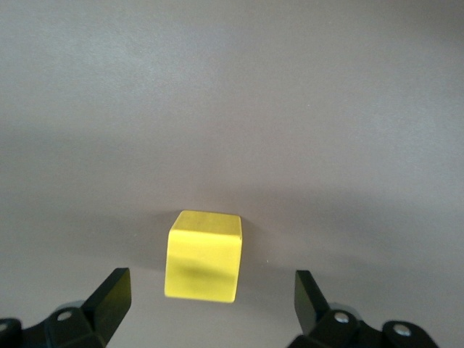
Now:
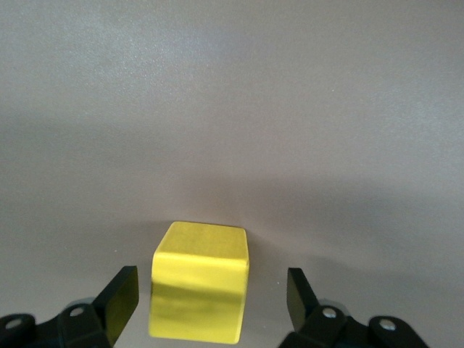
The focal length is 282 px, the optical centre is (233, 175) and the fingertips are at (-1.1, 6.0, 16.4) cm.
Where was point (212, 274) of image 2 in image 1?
[213, 246]
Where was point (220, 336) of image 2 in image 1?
[220, 296]
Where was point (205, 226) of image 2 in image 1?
[208, 213]
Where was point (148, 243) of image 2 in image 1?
[162, 228]
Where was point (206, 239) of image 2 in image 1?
[209, 222]
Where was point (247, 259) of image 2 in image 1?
[240, 235]
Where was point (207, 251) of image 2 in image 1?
[210, 230]
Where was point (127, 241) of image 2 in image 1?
[145, 226]
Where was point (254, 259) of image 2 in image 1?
[248, 241]
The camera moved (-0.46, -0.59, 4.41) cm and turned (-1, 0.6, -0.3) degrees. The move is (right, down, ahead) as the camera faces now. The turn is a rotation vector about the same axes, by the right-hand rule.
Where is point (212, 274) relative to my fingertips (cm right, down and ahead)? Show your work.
Same point in image 1: (213, 246)
Lens distortion: small
With the camera's turn undone = (213, 246) rotated by (1, -0.6, 0.3) degrees = (210, 241)
Shift in y = 241 - 274 = -33 px
Pixels from centre = 241 - 175 = 66 px
Depth = (focal length * move down - pixels from centre * move ahead) / shift = (282 * (-0.59) - 66 * 4.41) / (-33) = (-166.38 - 291.06) / (-33) = -457.44 / (-33) = 13.9 cm
Right of the camera = (x - centre x) * depth / focal length = (212 - 233) * 13.9 / 282 = -1.0 cm
Down from the camera = (y - centre y) * depth / focal length = (274 - 175) * 13.9 / 282 = 4.9 cm
From the fingertips = (right, down, depth) - fingertips = (-1.0, 4.9, 13.9) - (-1.1, 6.0, 16.4) = (0.1, -1.1, -2.5) cm
Between the fingers? maybe
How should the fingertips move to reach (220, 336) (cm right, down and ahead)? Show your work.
Same point in image 1: (220, 296)
Lens distortion: small
With the camera's turn undone = (220, 296) rotated by (1, -0.6, 0.3) degrees = (217, 290)
Shift in y = 290 - 336 = -46 px
Pixels from centre = 290 - 175 = 115 px
Depth = (focal length * move down - pixels from centre * move ahead) / shift = (282 * (-0.59) - 115 * 4.41) / (-46) = (-166.38 - 507.15) / (-46) = -673.53 / (-46) = 14.6 cm
Right of the camera ~ -0.7 cm
Down from the camera ~ 8.5 cm
From the fingertips = (right, down, depth) - fingertips = (-0.7, 8.5, 14.6) - (-1.1, 6.0, 16.4) = (0.4, 2.5, -1.8) cm
Between the fingers? no
